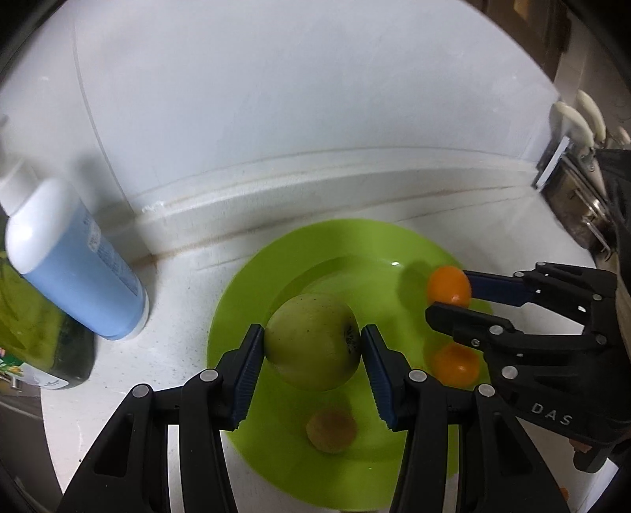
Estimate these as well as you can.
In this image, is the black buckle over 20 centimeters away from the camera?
not in this picture

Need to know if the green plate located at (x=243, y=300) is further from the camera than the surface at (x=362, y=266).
no

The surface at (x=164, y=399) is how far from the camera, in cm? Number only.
6.5

